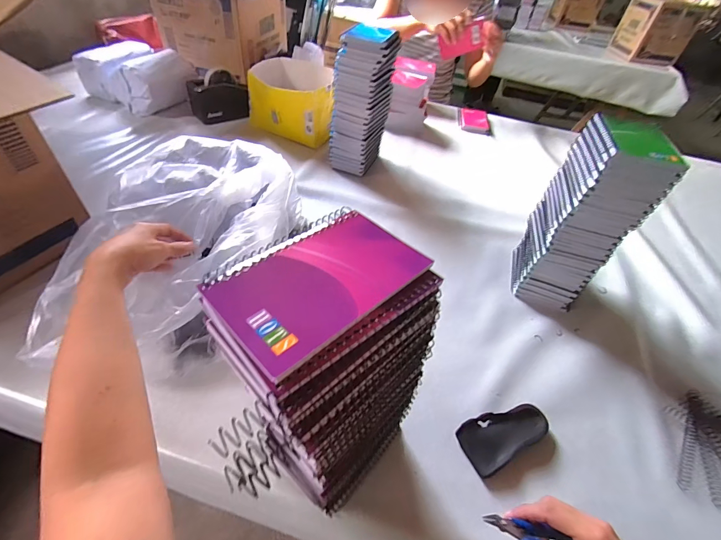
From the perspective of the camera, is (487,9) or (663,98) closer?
(487,9)

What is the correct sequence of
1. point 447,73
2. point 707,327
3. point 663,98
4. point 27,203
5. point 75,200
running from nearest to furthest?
point 27,203
point 75,200
point 707,327
point 447,73
point 663,98

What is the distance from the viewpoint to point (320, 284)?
0.215 meters

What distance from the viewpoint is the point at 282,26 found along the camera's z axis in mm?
1105

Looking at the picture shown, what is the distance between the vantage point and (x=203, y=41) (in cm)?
99.0

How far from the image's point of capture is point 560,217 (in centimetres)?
50.5

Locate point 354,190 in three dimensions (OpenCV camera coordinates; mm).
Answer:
(-15, -182, 781)

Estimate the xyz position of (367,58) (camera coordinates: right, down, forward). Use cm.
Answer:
(1.3, -41.0, 66.2)

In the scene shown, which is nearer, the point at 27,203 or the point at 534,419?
the point at 534,419

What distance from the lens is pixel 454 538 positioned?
1.169ft

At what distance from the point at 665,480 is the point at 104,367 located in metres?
0.623

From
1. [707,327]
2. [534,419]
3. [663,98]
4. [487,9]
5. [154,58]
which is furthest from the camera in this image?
[663,98]

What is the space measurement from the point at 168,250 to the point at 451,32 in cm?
98.4

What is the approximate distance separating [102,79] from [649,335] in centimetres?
133.8

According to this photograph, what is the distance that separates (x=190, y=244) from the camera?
18.07 inches

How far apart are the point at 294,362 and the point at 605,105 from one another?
263.6 centimetres

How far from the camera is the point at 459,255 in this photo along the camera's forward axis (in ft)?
2.144

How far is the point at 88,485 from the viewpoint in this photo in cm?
22.0

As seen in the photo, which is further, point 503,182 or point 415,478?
point 503,182

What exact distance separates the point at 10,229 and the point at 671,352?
102.6 cm

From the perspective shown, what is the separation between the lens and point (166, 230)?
0.446 m

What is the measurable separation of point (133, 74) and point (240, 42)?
0.305 metres

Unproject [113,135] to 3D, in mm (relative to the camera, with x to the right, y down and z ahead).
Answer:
(-614, -334, 849)
